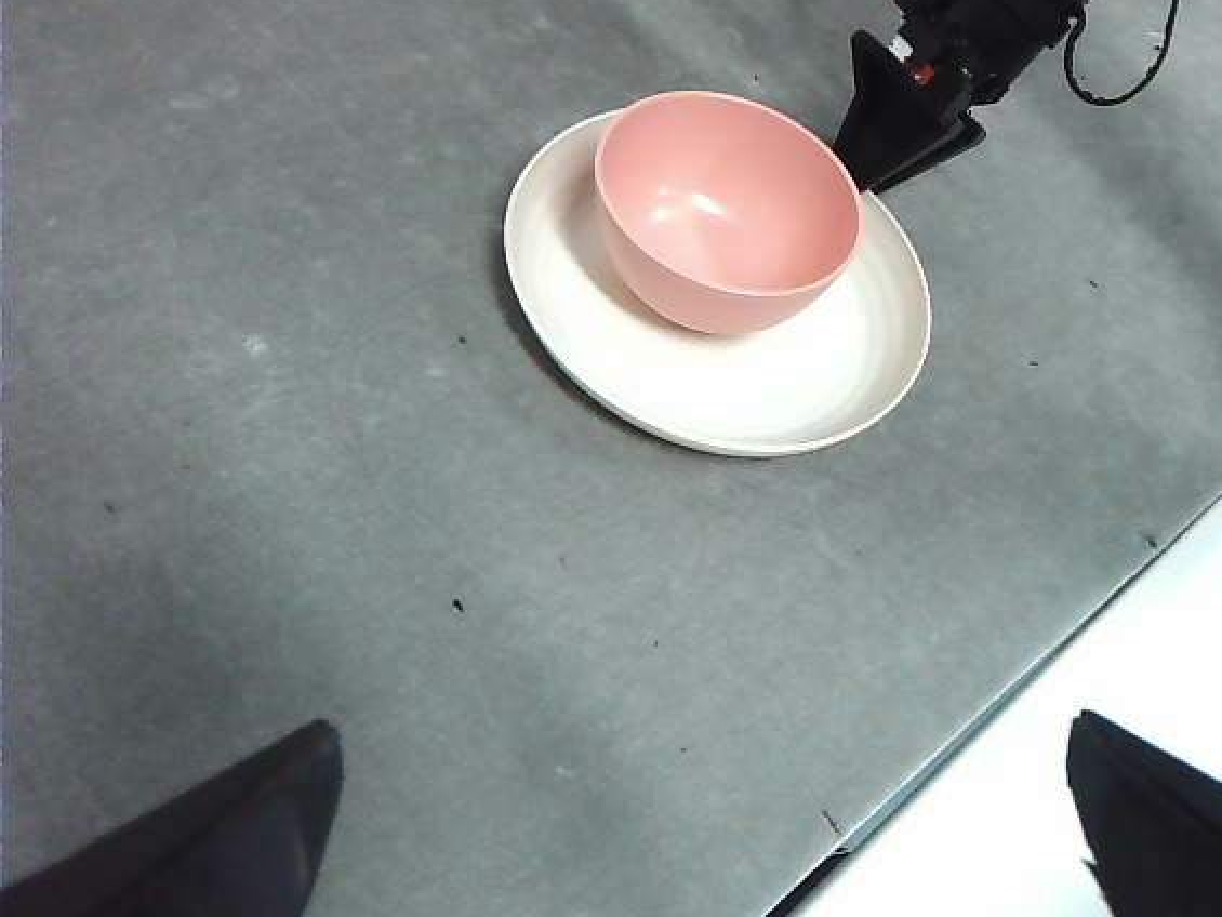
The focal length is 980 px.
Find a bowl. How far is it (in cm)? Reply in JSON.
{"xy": [727, 204], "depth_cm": 48.2}
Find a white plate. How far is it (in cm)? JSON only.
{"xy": [801, 386], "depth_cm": 45.0}
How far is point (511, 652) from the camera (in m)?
0.359
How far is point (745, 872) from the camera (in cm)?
34.4
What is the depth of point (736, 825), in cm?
35.1
